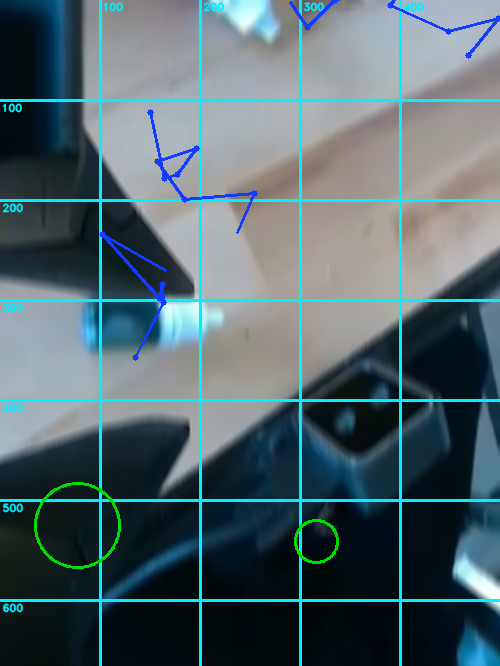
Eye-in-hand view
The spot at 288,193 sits 0.190 m from the camera.
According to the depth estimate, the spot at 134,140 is 0.158 m from the camera.
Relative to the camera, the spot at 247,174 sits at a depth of 0.180 m.
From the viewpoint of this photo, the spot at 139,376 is 0.178 m away.
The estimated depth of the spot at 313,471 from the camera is 0.187 m.
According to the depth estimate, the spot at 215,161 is 0.173 m from the camera.
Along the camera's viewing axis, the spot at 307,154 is 0.191 m out.
